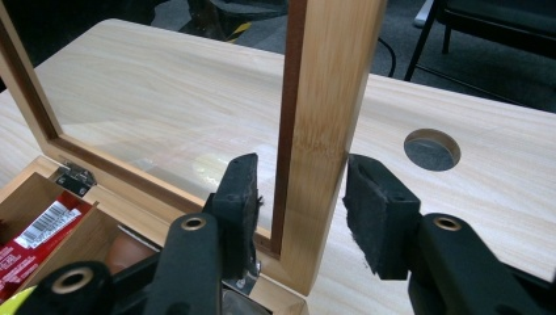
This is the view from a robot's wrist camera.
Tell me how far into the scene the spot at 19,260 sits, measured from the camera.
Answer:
About 7.1 in.
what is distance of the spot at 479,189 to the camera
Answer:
About 9.6 in.
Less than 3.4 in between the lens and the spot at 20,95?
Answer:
No.
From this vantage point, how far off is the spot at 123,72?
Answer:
About 15.6 in.
